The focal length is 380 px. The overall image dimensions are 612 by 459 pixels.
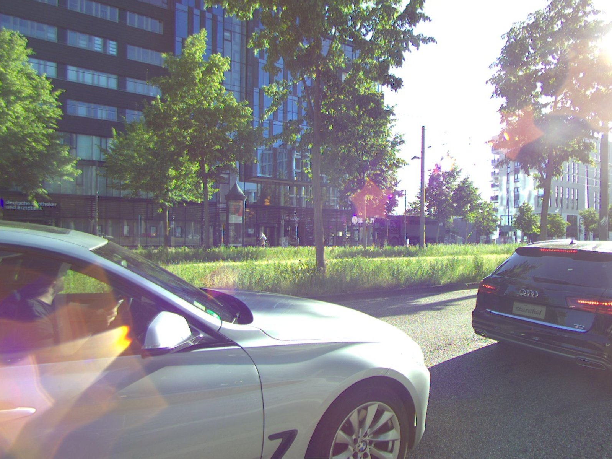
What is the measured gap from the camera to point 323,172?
73.6 feet

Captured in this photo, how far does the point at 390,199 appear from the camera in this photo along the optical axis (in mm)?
38307

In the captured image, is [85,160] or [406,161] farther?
[85,160]

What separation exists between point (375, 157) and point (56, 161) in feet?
76.2

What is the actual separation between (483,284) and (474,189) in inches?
1042

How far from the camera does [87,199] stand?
127ft

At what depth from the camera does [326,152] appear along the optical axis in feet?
76.6

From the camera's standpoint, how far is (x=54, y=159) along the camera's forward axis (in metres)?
27.6

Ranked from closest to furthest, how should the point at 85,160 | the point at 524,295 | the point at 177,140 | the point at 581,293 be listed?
1. the point at 581,293
2. the point at 524,295
3. the point at 177,140
4. the point at 85,160

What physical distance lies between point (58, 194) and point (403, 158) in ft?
109

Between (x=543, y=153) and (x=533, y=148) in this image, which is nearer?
(x=533, y=148)

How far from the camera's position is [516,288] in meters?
4.12

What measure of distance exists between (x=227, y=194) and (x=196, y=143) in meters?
10.9

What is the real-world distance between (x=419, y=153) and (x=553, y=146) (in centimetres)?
1342

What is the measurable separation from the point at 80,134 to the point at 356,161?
102 ft

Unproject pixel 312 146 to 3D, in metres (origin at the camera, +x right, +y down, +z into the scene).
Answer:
(0.16, -1.91, 9.01)

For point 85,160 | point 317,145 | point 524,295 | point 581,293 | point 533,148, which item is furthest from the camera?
point 85,160

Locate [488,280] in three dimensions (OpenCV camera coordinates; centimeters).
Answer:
(230, 62, 468)

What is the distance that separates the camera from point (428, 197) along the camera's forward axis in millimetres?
43502

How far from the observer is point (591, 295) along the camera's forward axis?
145 inches

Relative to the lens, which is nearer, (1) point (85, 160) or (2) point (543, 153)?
(2) point (543, 153)

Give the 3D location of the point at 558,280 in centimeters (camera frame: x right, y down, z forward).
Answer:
(274, 53, 402)

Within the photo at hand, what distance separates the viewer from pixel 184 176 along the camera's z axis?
27098 mm
